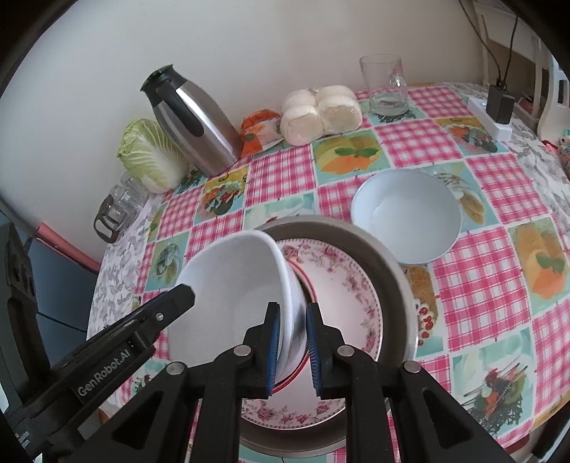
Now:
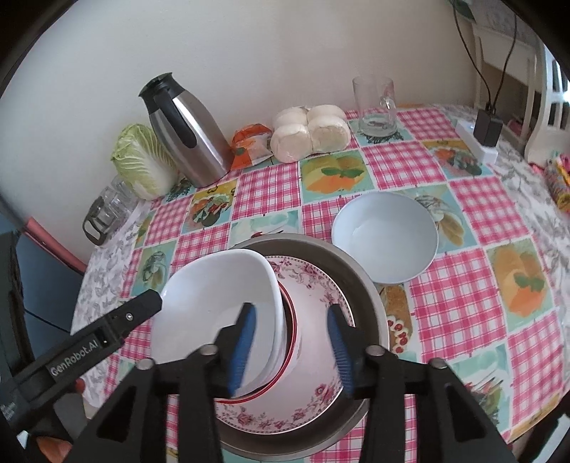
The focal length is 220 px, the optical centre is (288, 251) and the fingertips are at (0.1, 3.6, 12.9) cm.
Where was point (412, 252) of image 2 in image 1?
[435, 231]
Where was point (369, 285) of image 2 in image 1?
[394, 266]
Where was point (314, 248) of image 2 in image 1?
[333, 229]
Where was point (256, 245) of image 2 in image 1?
[272, 229]
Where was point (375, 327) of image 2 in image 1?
[402, 310]
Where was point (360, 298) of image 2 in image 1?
[385, 281]
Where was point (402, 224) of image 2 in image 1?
[422, 202]
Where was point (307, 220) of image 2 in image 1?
[324, 202]
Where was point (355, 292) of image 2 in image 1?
[379, 274]
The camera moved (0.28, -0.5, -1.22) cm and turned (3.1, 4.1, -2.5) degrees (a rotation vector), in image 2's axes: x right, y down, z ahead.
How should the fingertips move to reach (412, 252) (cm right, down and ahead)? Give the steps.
Match in image 1: (435, 231)
Lens distortion: too large to triangulate
Depth by eye: about 21.5 cm
Right of the camera: about 13.6 cm
Down from the camera: about 0.2 cm
From the fingertips = (right, down, depth) - fingertips = (13.6, 0.2, 21.5) - (0.1, 3.6, 12.9) = (13.5, -3.4, 8.6) cm
Is that point where the fingertips would close? no
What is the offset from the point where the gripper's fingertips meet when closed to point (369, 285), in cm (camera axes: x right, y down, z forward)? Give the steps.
Match in image 1: (394, 266)
Lens distortion: small
With the camera's turn undone = (394, 266) rotated by (-3.1, -4.1, 2.5) degrees = (375, 282)
Shift in x = 375 - 369 = 6 px, too small to triangulate
Depth by eye: about 17.7 cm
Right of the camera: about 6.9 cm
Down from the camera: about 2.9 cm
From the fingertips = (right, down, depth) - fingertips = (6.9, 2.9, 17.7) - (0.1, 3.6, 12.9) = (6.8, -0.7, 4.8) cm
Is that point where the fingertips would close? no
